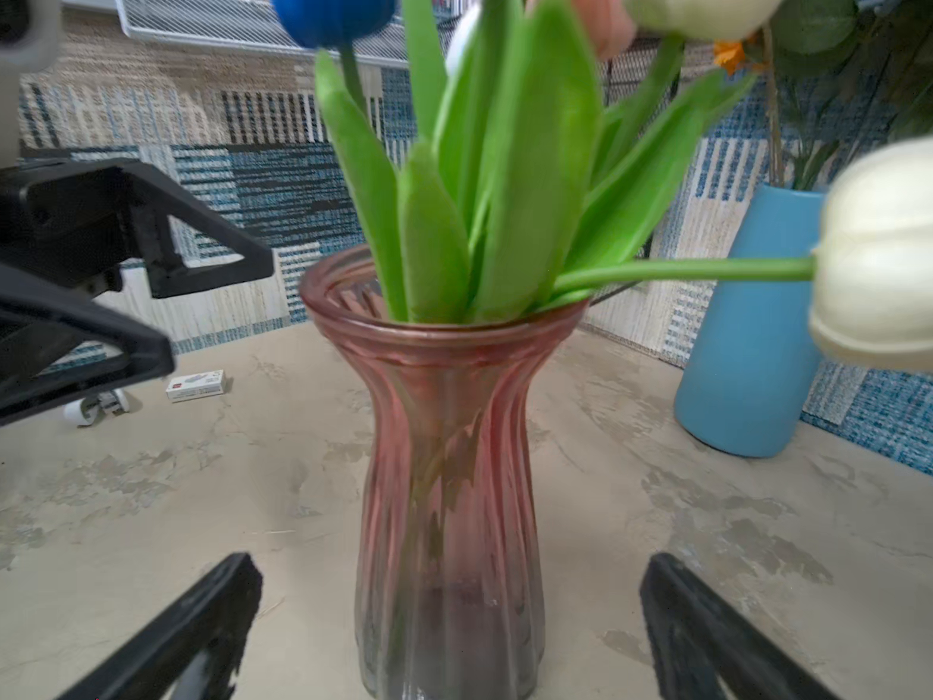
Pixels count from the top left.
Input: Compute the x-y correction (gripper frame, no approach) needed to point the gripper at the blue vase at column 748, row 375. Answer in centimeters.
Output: 26 centimetres to the right, then 8 centimetres down.
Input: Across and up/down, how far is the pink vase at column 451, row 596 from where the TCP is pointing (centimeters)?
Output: 0 centimetres to the right, then 7 centimetres down.
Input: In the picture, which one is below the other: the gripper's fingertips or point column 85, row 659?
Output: Point column 85, row 659.
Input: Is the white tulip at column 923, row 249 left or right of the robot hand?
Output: Right.
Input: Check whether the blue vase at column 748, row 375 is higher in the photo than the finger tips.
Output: Yes.
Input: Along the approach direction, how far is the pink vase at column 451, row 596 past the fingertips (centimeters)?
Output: 4 centimetres.
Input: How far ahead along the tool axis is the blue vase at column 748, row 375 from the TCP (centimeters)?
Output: 23 centimetres.
